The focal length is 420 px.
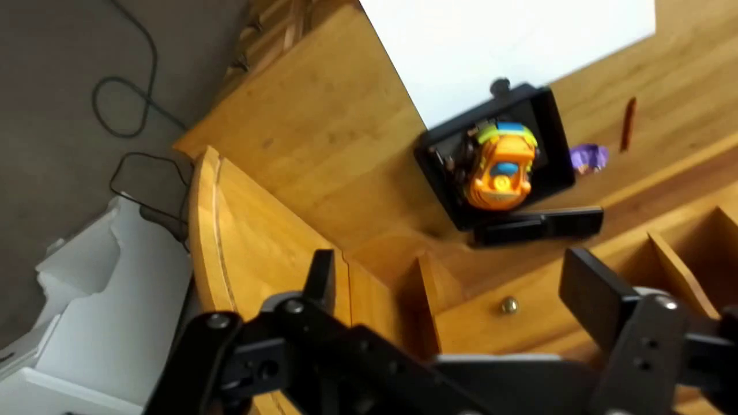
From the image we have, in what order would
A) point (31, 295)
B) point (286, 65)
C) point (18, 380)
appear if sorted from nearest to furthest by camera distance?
1. point (286, 65)
2. point (18, 380)
3. point (31, 295)

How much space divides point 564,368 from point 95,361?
141.1 cm

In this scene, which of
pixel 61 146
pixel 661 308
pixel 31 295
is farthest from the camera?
pixel 31 295

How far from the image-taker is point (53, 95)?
128.9 cm

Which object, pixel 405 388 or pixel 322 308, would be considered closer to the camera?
pixel 405 388

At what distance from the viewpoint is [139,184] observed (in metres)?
1.498

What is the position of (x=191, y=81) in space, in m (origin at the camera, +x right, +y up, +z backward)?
(-0.555, 0.396, -1.305)

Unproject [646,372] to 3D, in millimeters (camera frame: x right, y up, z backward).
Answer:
(54, -32, -83)

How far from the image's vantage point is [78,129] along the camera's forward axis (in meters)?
1.365

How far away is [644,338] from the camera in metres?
0.094

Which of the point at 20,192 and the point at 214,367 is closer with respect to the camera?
the point at 214,367

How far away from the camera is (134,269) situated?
4.552 feet

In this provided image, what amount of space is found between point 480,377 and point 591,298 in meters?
0.068

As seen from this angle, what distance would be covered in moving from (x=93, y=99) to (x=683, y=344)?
1.573 meters

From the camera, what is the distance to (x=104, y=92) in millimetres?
1301

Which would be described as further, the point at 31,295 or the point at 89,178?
the point at 31,295

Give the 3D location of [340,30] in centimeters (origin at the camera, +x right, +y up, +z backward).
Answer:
(-3.4, 19.7, -46.3)

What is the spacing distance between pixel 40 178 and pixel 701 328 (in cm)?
182.3

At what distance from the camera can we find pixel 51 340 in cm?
111.5

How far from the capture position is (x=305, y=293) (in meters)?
0.127

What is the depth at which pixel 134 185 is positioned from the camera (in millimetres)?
1499

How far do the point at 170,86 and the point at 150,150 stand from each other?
9.81 inches

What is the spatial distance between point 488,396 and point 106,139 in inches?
63.32
